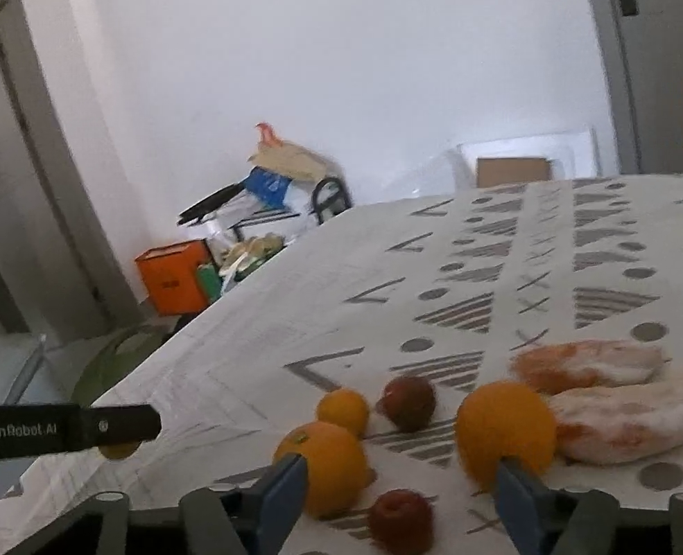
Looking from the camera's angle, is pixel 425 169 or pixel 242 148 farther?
pixel 242 148

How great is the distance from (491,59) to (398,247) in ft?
4.514

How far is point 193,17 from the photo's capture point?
196.6 cm

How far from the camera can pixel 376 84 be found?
1774 millimetres

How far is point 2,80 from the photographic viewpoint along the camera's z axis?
2221 mm

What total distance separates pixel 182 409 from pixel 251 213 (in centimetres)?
184.3

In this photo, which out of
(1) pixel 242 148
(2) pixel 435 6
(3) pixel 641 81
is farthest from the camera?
(1) pixel 242 148

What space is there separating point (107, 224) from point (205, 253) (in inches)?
26.56

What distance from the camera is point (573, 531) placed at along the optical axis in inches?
2.76

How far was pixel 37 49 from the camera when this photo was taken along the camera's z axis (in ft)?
7.254

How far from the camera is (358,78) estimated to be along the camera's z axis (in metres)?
1.793

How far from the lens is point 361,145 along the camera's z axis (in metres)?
1.915

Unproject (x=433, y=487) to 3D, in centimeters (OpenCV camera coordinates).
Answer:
(3.6, 8.4, 19.4)

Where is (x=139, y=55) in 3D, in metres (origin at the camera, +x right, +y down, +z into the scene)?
(-0.972, -1.071, 2.178)

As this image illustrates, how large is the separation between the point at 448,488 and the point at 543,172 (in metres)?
1.581

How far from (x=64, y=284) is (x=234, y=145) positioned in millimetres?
1404

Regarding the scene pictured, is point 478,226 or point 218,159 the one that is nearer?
point 478,226

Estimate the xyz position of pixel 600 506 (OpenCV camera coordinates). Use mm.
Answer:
(45, 40, 77)

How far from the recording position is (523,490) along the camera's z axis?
9.3 cm

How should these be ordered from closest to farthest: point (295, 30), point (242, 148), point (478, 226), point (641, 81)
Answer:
point (478, 226) → point (641, 81) → point (295, 30) → point (242, 148)

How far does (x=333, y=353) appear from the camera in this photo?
1.008 feet

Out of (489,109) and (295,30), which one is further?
(295,30)

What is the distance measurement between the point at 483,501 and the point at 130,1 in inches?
101.40
